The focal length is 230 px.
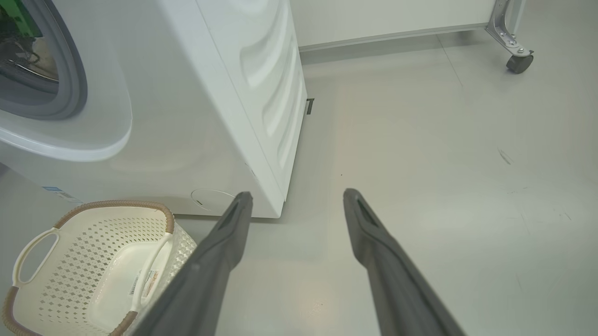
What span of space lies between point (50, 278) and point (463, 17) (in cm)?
124.9

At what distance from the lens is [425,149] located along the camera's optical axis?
54.2 centimetres

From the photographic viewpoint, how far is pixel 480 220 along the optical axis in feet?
1.35

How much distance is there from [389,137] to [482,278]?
1.140 feet

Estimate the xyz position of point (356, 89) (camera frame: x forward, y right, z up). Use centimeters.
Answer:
(74.3, 18.7, 24.8)

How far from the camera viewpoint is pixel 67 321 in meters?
0.41

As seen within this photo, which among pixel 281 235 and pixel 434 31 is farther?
pixel 434 31

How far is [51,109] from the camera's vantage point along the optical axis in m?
0.33

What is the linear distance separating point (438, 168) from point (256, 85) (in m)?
0.42

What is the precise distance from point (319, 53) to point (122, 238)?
2.967ft

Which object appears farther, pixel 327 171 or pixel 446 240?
pixel 327 171

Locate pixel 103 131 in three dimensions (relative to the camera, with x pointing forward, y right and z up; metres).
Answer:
(0.353, -0.303, 0.055)

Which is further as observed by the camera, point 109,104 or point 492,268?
point 492,268

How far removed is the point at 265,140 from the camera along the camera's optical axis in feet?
1.26

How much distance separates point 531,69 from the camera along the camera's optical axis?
0.64 meters

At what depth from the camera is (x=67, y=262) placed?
1.449ft

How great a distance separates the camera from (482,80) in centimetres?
65.8

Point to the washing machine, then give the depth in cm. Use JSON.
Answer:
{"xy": [186, 116], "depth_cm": 27.3}
